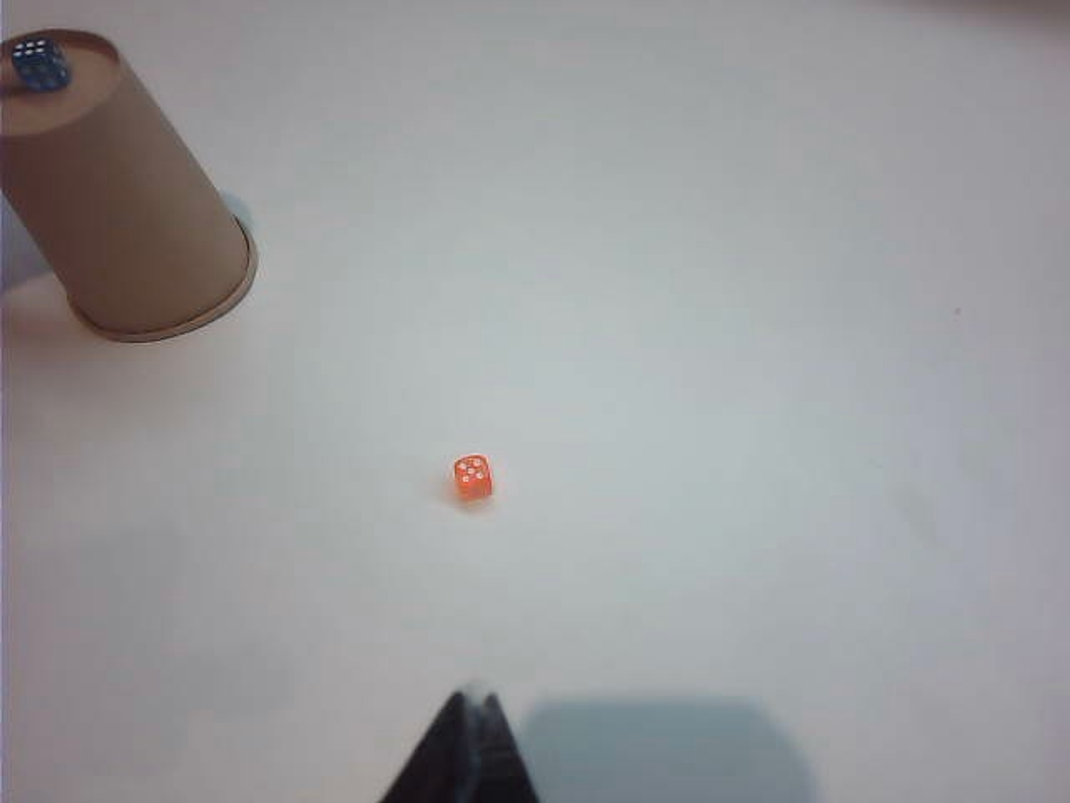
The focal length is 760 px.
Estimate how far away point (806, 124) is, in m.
0.367
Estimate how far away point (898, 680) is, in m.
0.240
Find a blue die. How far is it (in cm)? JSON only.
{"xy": [39, 59], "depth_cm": 23.8}
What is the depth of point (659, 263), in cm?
32.5
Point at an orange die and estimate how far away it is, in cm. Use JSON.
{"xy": [470, 469], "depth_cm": 26.4}
